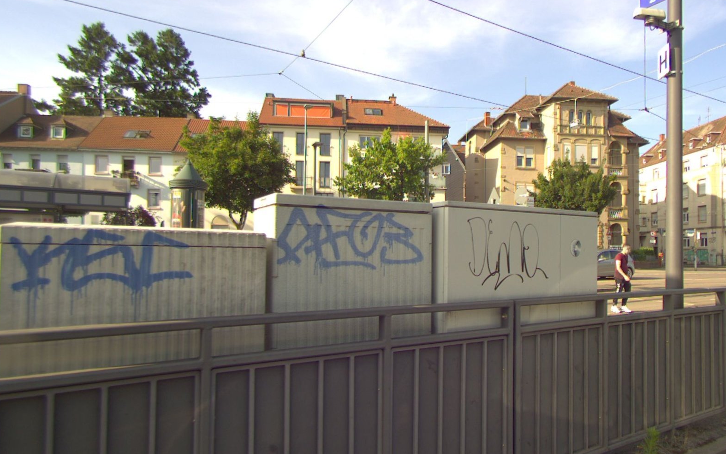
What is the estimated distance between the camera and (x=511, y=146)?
45094 mm

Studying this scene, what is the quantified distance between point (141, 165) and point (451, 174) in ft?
144

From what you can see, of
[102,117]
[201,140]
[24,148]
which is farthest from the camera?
[102,117]

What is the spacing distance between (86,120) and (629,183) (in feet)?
180

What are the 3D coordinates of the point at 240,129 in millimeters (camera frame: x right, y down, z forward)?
(-8838, -6721, 33562)

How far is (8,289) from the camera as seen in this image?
35.4ft

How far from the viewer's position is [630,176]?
45627 mm

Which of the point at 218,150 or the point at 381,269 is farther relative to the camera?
the point at 218,150

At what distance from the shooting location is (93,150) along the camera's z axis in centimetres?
4286

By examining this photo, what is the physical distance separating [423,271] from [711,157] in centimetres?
6843

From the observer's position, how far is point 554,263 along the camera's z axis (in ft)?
7.99

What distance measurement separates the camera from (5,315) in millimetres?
8889

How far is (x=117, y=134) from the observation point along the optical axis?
1729 inches

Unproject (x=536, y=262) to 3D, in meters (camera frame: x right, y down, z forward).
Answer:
(0.92, 0.18, 2.37)

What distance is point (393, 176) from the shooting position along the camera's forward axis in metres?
37.6

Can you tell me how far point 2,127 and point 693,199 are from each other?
255 ft

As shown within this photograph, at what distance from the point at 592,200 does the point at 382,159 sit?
16.5 metres

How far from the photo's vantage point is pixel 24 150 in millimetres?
42411

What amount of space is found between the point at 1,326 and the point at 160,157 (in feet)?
123

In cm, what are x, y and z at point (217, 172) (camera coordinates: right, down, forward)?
(-965, -348, 3086)

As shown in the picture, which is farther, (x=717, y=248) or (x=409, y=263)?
(x=717, y=248)

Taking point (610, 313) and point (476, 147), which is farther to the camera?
point (476, 147)

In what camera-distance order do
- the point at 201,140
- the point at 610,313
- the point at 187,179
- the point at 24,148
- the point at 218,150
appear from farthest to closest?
the point at 24,148, the point at 201,140, the point at 218,150, the point at 187,179, the point at 610,313
